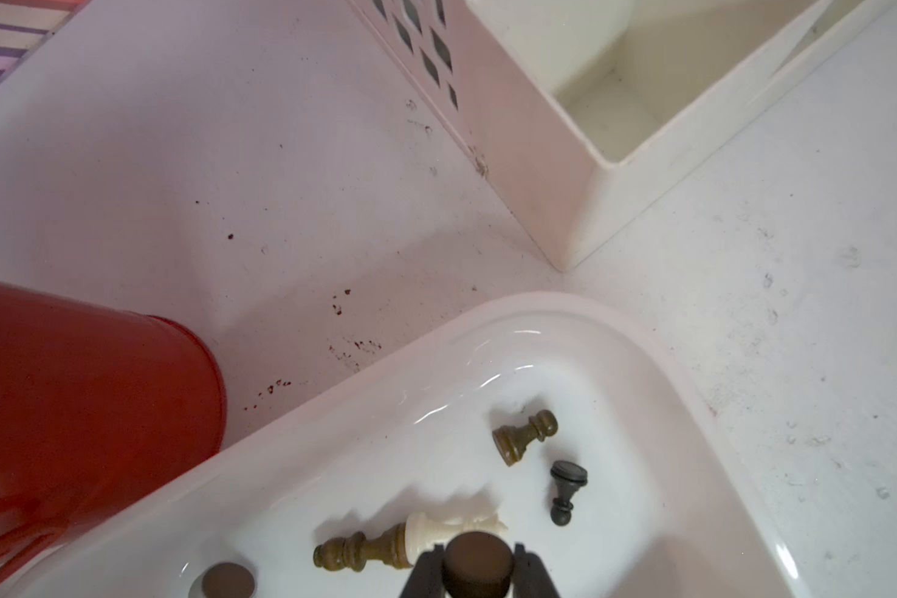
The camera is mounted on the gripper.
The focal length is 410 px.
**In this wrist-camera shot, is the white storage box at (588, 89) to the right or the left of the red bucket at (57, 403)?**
right

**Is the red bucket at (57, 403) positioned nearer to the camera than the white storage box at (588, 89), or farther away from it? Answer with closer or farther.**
closer

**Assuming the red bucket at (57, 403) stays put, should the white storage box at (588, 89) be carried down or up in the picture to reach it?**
down

